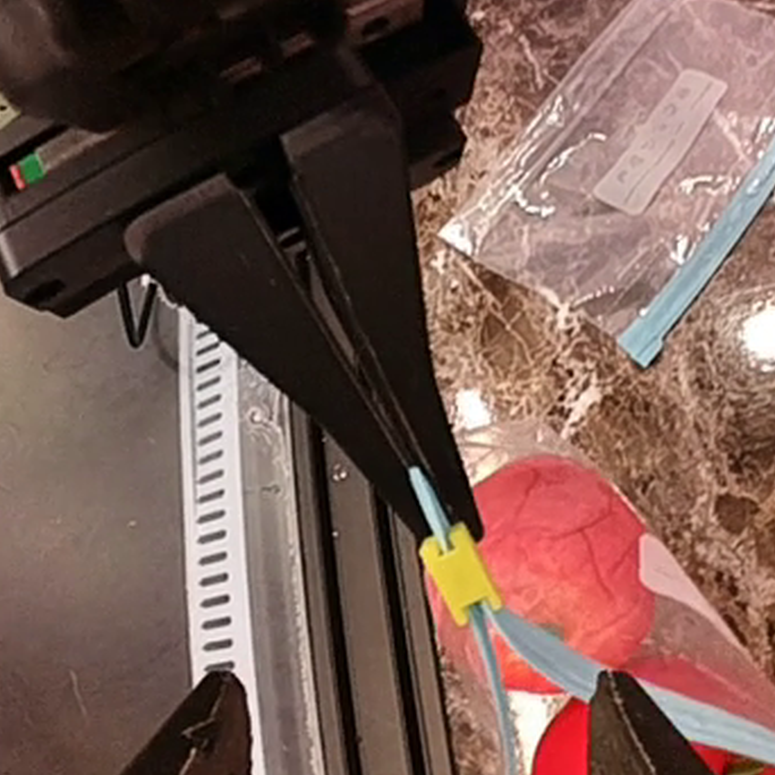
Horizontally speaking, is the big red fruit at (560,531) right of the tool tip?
yes
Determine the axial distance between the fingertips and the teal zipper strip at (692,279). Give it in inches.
about 9.2 in
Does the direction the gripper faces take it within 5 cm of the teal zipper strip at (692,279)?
no
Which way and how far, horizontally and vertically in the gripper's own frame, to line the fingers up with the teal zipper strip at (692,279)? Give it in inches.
4.6 in to the right; 1.4 in down
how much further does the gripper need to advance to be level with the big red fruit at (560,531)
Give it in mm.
about 78 mm
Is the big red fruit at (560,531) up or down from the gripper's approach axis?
down
